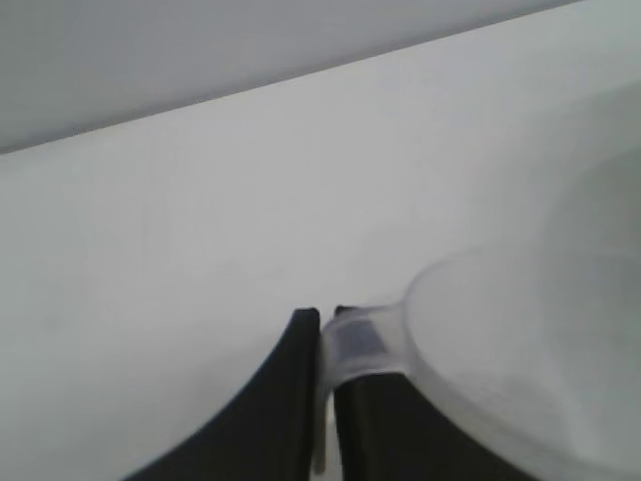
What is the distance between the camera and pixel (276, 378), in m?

0.088 meters

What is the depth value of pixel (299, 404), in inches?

3.2 inches

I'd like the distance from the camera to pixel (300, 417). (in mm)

77 millimeters

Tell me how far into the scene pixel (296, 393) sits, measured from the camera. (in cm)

8.3 centimeters

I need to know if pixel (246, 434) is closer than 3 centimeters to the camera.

no

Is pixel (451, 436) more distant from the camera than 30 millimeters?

yes

